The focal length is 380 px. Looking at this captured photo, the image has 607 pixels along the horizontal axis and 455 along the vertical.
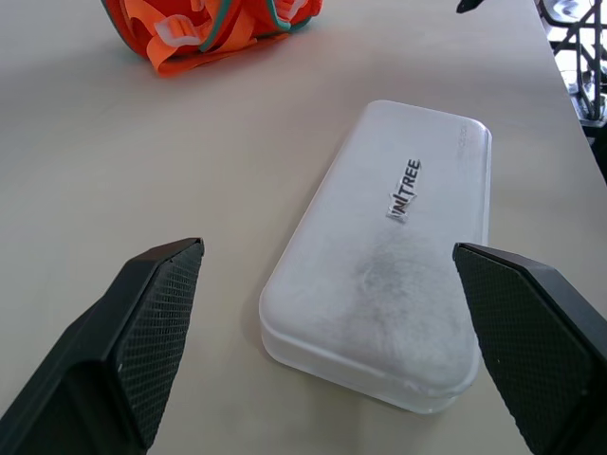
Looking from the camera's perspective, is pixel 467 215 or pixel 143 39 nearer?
pixel 467 215

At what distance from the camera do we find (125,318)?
63mm

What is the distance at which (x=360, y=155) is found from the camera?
0.625ft

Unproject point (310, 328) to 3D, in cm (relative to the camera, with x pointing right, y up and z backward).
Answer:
(0.2, -3.4, -12.7)

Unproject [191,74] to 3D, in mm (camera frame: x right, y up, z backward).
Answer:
(-94, 130, -312)

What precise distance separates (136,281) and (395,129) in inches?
6.79

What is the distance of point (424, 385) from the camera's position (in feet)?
0.38

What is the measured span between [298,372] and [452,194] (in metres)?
0.10

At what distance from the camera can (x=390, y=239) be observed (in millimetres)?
152

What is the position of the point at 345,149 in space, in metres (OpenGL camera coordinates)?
(0.022, 0.042, -0.196)

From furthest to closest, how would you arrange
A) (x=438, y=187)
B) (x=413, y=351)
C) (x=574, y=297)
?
(x=438, y=187) → (x=413, y=351) → (x=574, y=297)

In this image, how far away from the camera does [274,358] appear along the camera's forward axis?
0.473ft

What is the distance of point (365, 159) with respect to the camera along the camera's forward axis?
0.619 ft

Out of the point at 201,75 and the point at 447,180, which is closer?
the point at 447,180

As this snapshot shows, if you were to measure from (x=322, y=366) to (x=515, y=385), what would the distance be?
0.07 meters

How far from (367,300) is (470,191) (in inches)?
3.22

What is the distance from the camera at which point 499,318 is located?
8.1 cm

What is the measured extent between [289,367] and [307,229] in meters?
0.06

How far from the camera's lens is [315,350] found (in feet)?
0.41

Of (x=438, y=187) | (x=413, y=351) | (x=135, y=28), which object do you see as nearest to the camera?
(x=413, y=351)

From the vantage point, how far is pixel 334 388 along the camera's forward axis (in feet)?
0.46

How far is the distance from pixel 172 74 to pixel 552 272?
0.32 meters

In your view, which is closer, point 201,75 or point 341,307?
point 341,307
